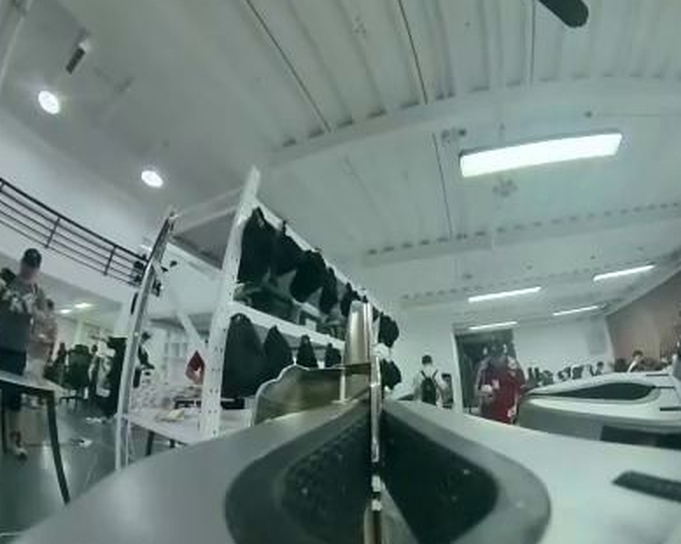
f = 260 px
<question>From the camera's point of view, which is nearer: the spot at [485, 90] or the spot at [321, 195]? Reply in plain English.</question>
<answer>Closer: the spot at [485, 90]</answer>
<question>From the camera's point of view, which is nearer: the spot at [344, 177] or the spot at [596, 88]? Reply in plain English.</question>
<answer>Closer: the spot at [596, 88]</answer>
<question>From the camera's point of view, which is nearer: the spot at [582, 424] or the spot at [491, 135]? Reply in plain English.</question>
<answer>Closer: the spot at [582, 424]</answer>
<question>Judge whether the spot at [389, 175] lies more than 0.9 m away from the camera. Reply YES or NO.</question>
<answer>YES</answer>
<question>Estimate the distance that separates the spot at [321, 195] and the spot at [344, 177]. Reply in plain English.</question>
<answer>I'd say 0.34 m.</answer>
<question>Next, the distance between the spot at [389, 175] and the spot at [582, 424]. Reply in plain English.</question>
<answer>2.41 m</answer>
